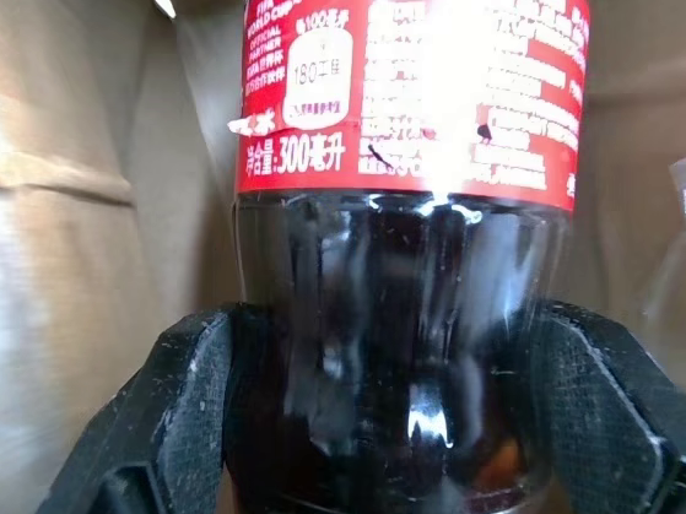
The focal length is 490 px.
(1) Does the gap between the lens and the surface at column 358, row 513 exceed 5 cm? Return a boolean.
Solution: true
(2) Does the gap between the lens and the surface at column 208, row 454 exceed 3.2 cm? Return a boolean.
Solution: true
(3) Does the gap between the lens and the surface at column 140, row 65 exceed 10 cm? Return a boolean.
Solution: true
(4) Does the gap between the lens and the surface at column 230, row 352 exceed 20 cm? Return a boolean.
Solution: false
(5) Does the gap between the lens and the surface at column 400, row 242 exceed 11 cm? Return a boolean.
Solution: false
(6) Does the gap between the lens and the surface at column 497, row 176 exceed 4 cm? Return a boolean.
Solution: true
